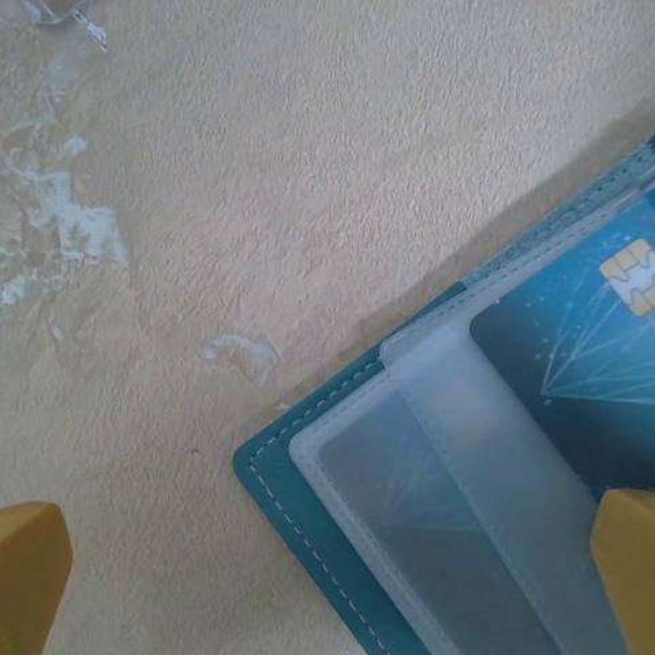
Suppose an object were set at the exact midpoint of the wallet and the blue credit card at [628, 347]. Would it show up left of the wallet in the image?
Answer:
No.
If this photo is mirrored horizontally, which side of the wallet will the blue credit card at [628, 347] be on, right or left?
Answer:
Left.
